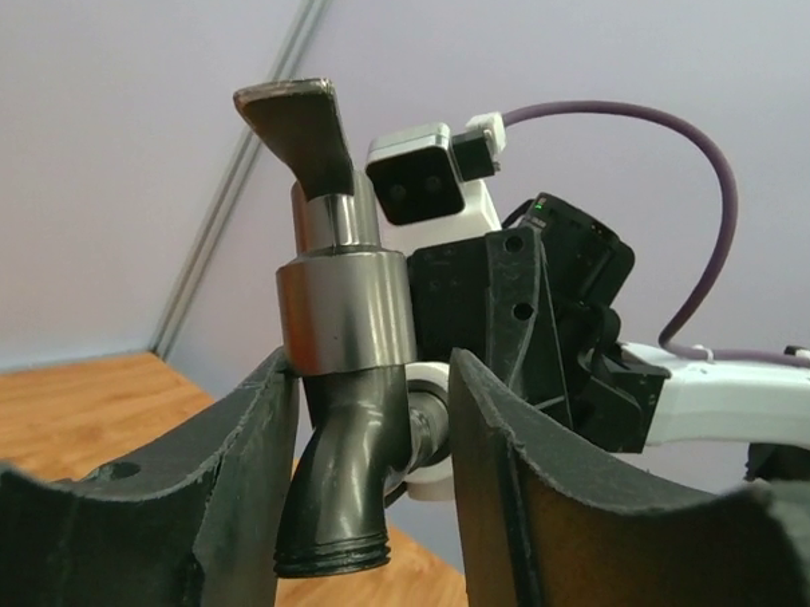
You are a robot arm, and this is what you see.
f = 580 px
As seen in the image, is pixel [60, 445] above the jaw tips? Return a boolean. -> False
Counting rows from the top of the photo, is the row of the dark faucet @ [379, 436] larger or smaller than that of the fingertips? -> Larger
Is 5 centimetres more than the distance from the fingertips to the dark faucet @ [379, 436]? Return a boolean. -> True
